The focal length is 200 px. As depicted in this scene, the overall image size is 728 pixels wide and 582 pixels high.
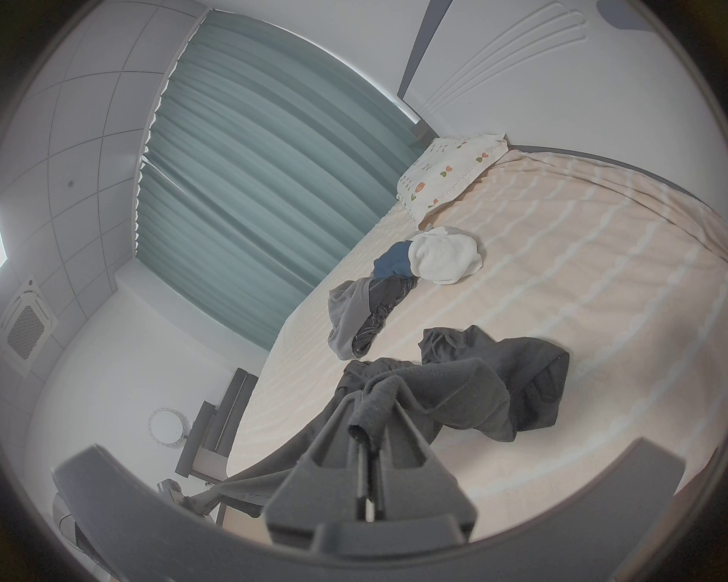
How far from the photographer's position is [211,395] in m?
2.114

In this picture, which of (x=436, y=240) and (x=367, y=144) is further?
(x=367, y=144)

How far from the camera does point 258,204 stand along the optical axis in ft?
4.993

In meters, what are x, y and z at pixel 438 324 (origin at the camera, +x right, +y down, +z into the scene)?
(0.150, 0.067, 0.375)

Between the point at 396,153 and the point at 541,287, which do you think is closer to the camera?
the point at 541,287

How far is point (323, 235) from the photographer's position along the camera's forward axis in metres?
1.682

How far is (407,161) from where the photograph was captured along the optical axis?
1.287 metres

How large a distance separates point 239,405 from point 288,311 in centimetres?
150.7

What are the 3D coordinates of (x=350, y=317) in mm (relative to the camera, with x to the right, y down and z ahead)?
(-34, 67, 503)

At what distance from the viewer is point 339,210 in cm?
153.9

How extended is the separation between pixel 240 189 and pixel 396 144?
135.6cm

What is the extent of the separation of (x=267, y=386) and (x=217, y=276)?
1686mm

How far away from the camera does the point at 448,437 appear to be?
0.222 m

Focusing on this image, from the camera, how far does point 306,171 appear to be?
1353 millimetres

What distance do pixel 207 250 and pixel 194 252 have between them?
0.238m

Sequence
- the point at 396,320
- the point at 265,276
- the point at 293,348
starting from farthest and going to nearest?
the point at 265,276 > the point at 293,348 > the point at 396,320

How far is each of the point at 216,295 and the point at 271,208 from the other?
154.7 cm

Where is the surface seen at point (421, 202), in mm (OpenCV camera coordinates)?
(201, -308, 632)

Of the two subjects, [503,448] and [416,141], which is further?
[416,141]

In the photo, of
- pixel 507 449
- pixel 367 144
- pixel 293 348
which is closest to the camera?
pixel 507 449

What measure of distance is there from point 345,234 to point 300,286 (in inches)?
30.13

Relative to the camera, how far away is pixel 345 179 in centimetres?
139.0

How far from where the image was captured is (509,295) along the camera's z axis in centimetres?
27.5
